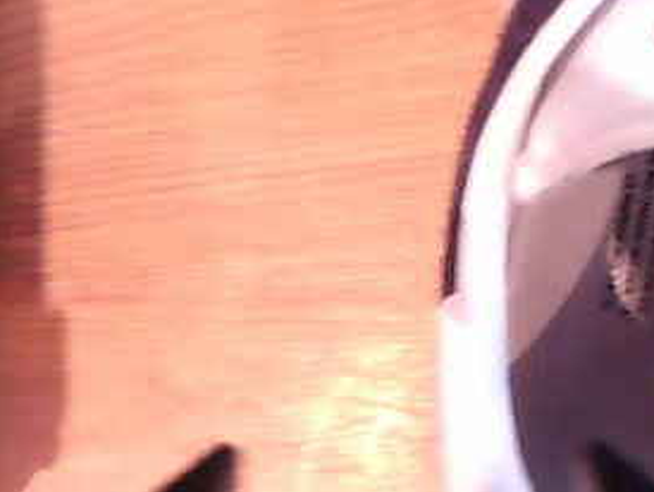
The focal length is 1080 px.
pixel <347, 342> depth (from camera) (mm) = 266
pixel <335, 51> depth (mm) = 262
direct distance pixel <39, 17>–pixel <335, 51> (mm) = 82
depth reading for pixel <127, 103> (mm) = 281
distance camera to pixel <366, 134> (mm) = 261
